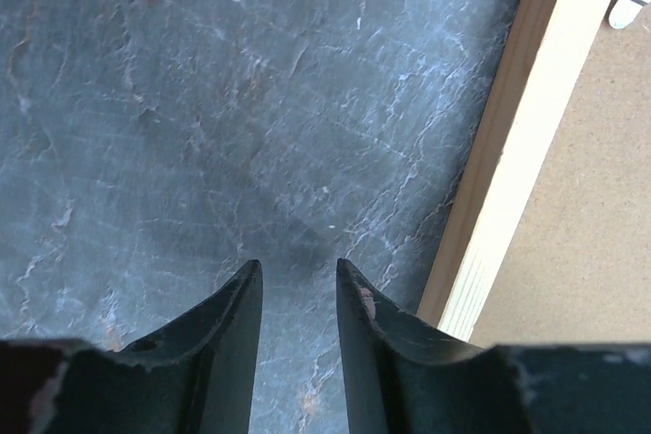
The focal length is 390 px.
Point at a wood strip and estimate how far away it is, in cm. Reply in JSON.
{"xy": [556, 24], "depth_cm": 10.7}
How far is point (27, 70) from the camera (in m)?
0.128
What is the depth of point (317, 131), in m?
0.138
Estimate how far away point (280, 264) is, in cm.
16.1
